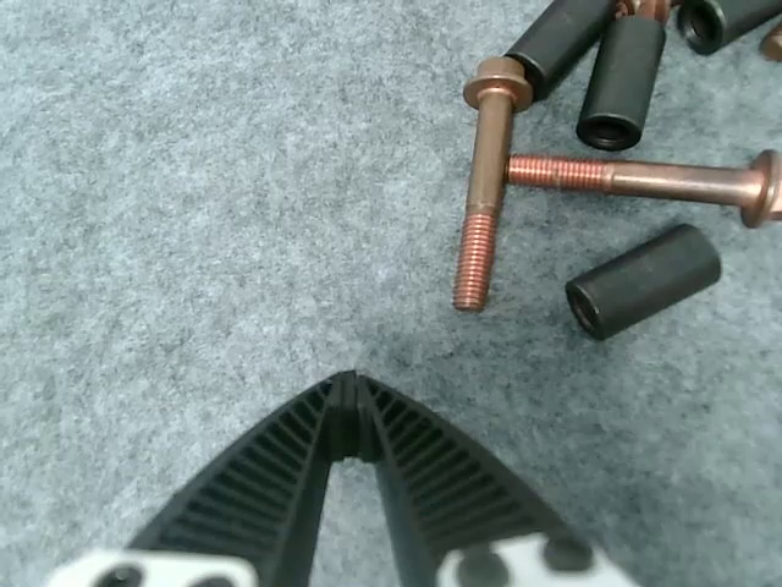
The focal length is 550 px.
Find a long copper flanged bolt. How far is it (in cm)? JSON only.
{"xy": [501, 91], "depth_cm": 16.2}
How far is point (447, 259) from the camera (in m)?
0.165
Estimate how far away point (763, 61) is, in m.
0.167
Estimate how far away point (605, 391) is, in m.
0.148
